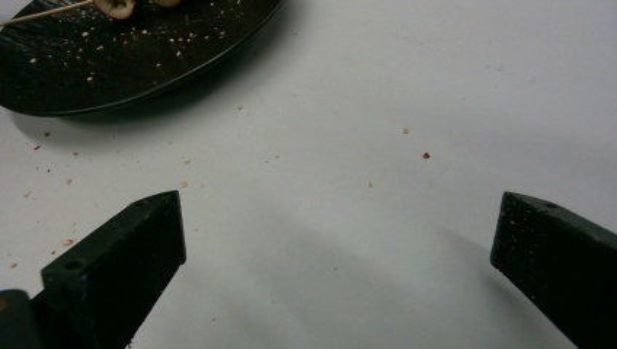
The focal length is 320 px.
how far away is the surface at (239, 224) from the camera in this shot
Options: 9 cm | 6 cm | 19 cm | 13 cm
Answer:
13 cm
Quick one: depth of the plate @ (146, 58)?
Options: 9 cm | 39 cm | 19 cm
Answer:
19 cm
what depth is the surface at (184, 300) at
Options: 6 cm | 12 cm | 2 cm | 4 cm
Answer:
12 cm
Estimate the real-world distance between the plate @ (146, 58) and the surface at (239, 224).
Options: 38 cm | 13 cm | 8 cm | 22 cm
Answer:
13 cm
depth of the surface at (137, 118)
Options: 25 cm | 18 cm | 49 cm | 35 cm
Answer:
18 cm
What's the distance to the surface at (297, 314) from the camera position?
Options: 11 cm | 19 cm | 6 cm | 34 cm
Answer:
11 cm
